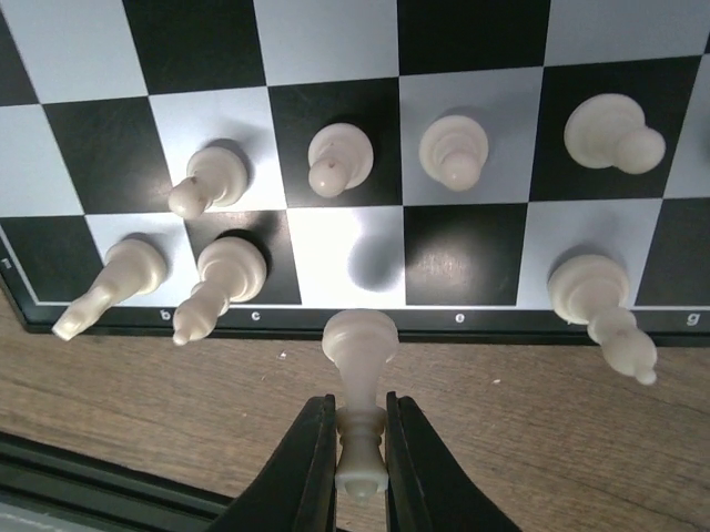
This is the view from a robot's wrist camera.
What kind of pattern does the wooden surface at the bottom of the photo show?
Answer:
wood grain
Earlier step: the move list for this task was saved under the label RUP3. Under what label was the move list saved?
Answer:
RUP3
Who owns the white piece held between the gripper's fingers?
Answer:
The photo doesn't show who owns the piece, so I can't tell.
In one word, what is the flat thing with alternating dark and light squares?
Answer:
chessboard
Checking: how far is point [348, 111] from the empty square at [344, 255]?
Answer:
3.9 centimeters
